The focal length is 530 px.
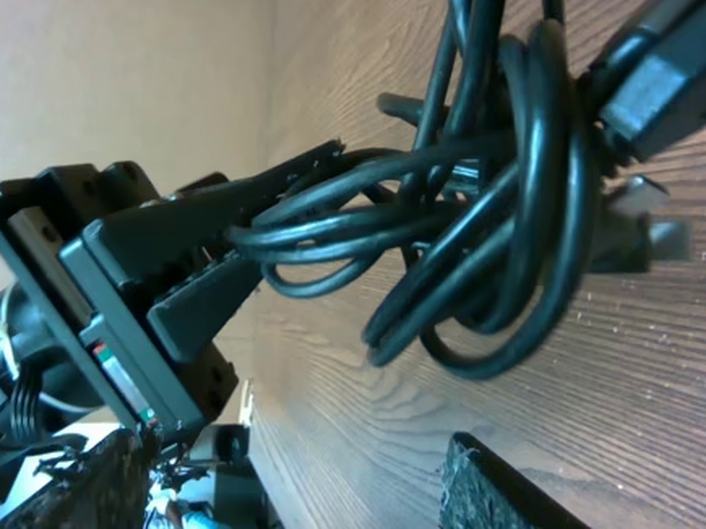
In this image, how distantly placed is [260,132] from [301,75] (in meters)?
0.212

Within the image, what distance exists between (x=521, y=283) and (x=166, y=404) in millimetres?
112

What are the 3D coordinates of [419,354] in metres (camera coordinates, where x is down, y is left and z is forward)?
(0.065, -0.047, 0.384)

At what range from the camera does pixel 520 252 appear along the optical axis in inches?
3.83

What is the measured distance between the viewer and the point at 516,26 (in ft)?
1.011

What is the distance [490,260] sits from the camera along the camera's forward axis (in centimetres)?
10.4

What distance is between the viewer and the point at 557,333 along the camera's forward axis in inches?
10.49

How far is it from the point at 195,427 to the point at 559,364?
18.0cm

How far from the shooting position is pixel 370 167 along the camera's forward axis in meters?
0.119

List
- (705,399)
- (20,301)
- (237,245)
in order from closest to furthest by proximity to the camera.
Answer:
(237,245), (20,301), (705,399)

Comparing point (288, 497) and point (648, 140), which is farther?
point (288, 497)

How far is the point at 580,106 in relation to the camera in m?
0.095

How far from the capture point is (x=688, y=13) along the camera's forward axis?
90mm

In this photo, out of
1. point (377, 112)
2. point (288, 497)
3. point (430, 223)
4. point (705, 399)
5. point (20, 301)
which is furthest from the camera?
point (288, 497)

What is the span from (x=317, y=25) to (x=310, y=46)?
0.106 ft

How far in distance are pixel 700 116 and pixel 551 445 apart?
20.6 cm

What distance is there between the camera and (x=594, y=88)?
98 mm

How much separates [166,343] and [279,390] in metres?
0.589

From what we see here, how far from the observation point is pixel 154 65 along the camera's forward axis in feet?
2.773

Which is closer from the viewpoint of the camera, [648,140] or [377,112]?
[648,140]

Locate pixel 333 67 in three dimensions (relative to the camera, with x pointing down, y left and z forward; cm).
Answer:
(-22.5, 2.3, 60.1)

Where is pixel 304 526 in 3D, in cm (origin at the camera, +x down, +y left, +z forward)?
(29.6, 5.6, 59.0)
